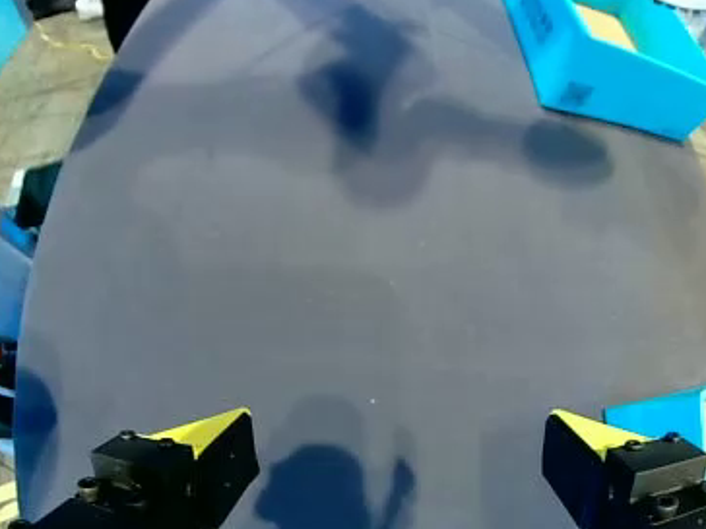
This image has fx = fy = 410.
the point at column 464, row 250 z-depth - 411 millimeters.
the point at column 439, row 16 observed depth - 564 millimeters.
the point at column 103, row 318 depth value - 363 millimeters.
